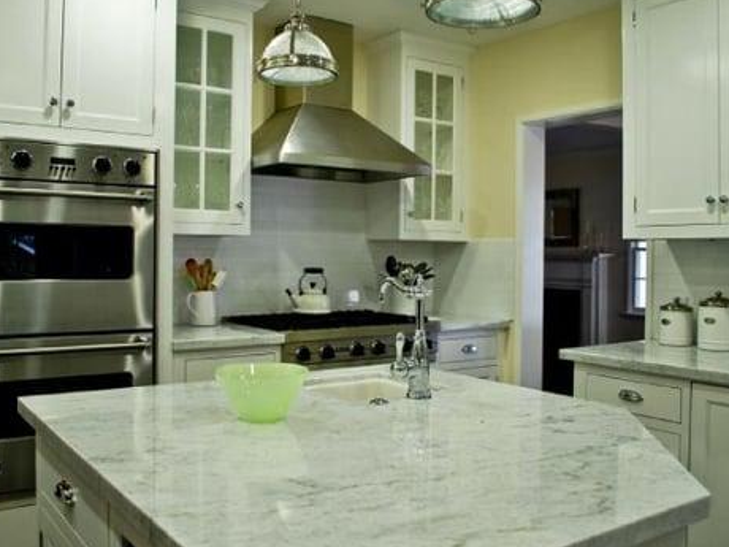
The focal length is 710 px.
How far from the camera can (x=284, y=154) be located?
11.1 feet

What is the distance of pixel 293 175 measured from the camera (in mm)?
4095

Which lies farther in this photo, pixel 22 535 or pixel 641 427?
pixel 22 535

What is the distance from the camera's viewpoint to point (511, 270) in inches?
168

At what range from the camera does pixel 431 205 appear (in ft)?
14.2

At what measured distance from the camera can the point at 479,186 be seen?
4.48 metres

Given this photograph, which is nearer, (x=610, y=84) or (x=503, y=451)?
(x=503, y=451)

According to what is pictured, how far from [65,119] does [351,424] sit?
1.93 meters

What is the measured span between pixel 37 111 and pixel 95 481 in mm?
1975

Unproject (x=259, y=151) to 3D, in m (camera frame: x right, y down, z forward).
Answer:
(-0.53, -0.62, 3.61)

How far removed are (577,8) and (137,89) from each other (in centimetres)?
230

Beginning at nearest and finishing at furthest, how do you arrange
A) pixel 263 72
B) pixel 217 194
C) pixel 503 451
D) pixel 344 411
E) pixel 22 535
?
pixel 503 451
pixel 344 411
pixel 263 72
pixel 22 535
pixel 217 194

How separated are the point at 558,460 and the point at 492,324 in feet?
9.28

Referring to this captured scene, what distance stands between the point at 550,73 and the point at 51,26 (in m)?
2.60

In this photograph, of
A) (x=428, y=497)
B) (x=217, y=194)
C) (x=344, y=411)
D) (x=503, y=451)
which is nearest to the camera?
(x=428, y=497)

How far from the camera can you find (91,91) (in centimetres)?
291

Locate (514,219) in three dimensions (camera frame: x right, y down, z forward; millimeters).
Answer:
(889, -321, 4244)

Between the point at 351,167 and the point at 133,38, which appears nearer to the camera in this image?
the point at 133,38

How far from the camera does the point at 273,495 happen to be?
3.82 ft

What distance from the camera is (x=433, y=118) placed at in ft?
14.3

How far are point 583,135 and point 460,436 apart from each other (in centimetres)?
558

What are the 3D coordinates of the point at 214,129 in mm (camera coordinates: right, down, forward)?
(-756, -729, 3588)

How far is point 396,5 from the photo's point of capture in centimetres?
375
